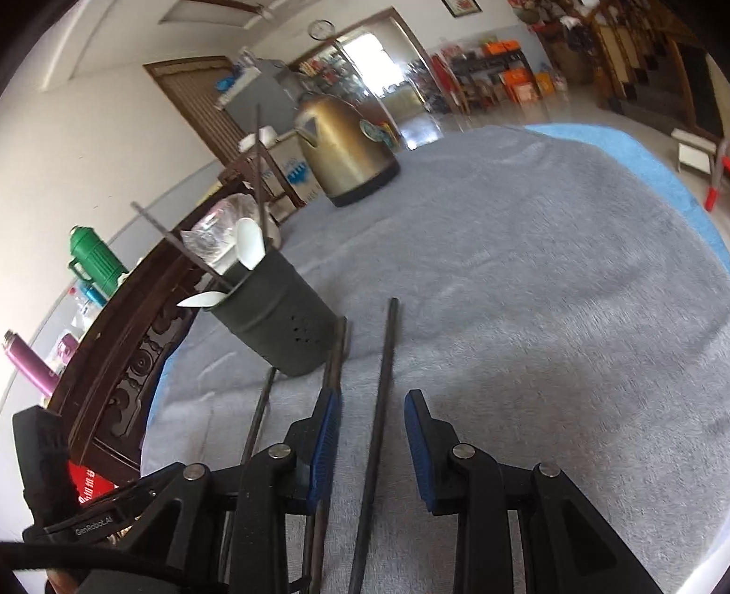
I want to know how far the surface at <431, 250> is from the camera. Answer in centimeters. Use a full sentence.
From where the picture was taken, the surface at <431, 250> is about 26.5 cm away.

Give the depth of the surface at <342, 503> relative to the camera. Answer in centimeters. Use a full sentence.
The picture puts the surface at <342, 503> at a depth of 13.5 cm.

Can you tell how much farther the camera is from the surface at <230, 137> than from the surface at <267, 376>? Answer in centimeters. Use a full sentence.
The surface at <230, 137> is farther from the camera than the surface at <267, 376> by 206.1 cm.

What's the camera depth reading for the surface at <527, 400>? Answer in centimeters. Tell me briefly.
The camera depth at the surface at <527, 400> is 12.4 cm.

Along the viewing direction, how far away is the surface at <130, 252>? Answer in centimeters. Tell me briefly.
The depth of the surface at <130, 252> is 128.2 cm.

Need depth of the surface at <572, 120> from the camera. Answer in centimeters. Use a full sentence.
From where the picture was taken, the surface at <572, 120> is about 162.9 cm away.

